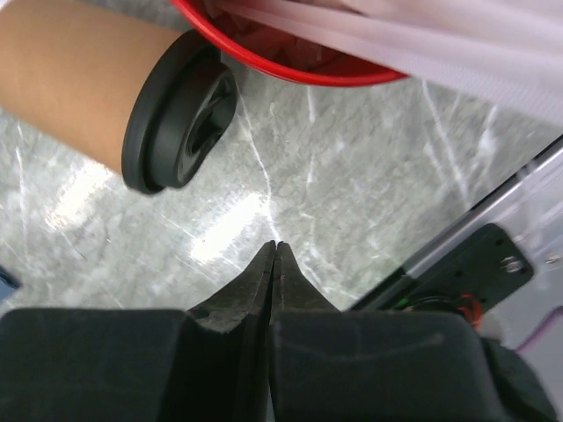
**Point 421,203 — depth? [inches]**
10.5 in

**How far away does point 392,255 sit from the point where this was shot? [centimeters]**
28.3 cm

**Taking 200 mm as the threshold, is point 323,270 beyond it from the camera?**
yes

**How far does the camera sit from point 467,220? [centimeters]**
27.5 cm

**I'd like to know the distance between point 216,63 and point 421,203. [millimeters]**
183 mm

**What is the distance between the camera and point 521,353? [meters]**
0.334 m

